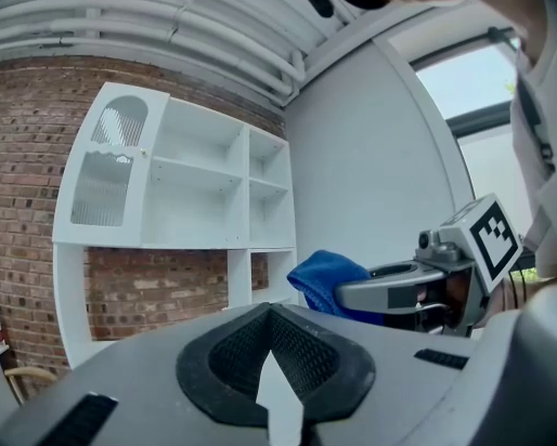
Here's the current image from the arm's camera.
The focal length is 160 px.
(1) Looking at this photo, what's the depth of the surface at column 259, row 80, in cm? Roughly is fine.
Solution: The surface at column 259, row 80 sits about 99 cm away.
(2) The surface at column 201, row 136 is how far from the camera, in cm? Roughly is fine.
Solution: The surface at column 201, row 136 sits about 78 cm away.
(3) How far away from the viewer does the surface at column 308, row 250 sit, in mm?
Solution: The depth is 1193 mm.
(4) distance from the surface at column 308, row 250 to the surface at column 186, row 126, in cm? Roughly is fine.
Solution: Just about 110 cm.
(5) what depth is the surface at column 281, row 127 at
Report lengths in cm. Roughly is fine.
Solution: Approximately 142 cm.
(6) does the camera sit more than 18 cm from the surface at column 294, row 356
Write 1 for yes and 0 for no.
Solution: 0
